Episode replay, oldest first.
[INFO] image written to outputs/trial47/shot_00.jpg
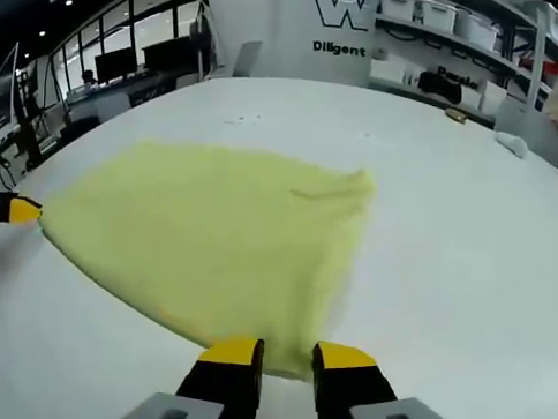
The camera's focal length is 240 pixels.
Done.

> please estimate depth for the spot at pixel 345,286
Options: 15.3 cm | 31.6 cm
15.3 cm
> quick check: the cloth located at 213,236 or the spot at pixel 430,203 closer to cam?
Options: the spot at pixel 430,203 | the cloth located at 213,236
the cloth located at 213,236
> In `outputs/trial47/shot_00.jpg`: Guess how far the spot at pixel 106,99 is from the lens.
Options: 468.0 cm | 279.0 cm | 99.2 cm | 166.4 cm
166.4 cm
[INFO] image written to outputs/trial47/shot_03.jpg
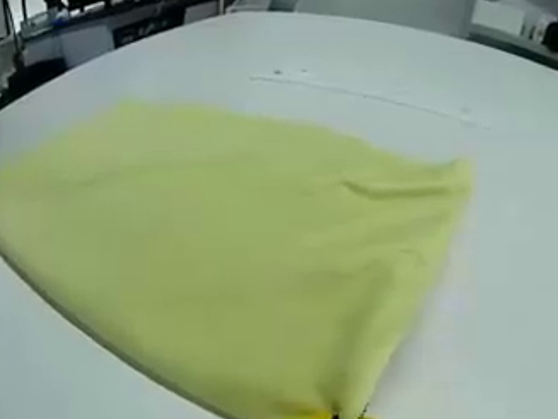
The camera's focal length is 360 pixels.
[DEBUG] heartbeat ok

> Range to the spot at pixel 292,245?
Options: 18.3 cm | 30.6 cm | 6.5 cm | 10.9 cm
18.3 cm
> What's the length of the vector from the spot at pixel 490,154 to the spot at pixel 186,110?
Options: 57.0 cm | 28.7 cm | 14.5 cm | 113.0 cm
28.7 cm
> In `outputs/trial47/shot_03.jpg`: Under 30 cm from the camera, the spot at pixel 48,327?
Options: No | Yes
Yes
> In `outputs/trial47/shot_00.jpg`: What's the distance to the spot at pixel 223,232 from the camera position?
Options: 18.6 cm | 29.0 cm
18.6 cm
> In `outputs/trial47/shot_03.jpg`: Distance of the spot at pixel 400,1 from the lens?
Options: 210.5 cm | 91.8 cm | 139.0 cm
210.5 cm
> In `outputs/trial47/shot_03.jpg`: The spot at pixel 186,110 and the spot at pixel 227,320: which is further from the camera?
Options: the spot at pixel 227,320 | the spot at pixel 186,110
the spot at pixel 186,110
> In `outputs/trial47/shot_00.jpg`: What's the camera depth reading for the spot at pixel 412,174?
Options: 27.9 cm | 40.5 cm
27.9 cm
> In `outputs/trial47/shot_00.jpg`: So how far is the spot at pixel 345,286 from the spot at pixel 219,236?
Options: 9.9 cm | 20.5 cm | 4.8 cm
9.9 cm
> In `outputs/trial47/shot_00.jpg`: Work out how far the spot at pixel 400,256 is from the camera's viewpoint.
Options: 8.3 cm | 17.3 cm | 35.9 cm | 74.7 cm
17.3 cm
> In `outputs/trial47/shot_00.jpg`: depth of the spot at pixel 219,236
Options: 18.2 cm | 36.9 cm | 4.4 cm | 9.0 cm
18.2 cm
